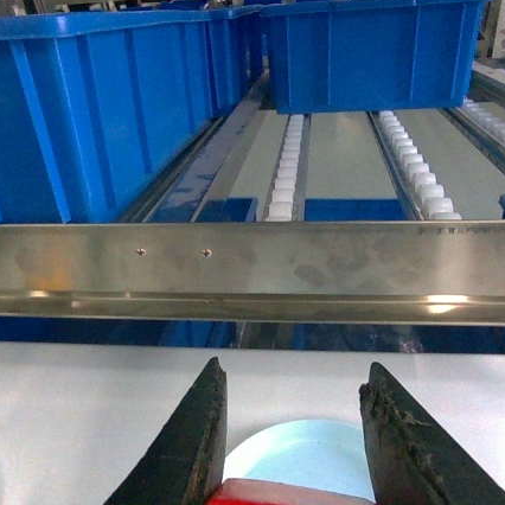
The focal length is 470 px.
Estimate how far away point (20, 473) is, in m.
0.409
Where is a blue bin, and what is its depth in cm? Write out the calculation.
Location: (388, 51)
Endpoints: (270, 51), (475, 41)
Apparent size = sqrt((475 - 270)^2 + (51 - 41)^2) = 205 px
True size: about 32.1 cm
Distance from the camera = focal length * true size / apparent size = 470 * 32.1 / 205 = 73.6 cm
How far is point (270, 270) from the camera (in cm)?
38.6
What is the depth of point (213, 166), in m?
0.508
